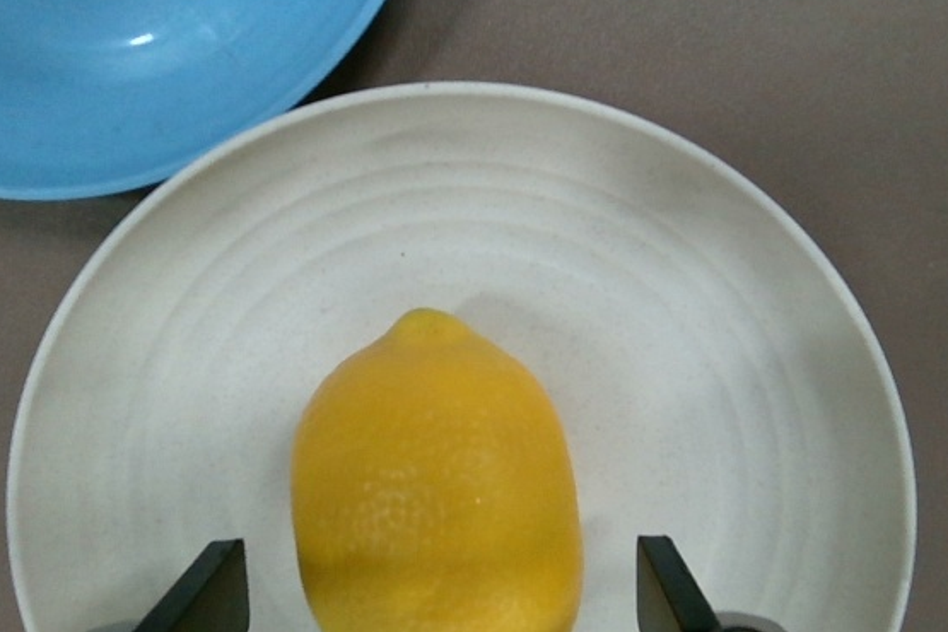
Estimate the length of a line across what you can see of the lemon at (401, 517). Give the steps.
Actual span ≈ 6.0 cm
Opposite edges: (294, 529), (576, 498)
Span in pixels = √((576 − 294)² + (529 − 498)²) = 284 px
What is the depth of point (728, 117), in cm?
17.5
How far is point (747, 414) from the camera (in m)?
0.17
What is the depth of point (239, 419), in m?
0.17
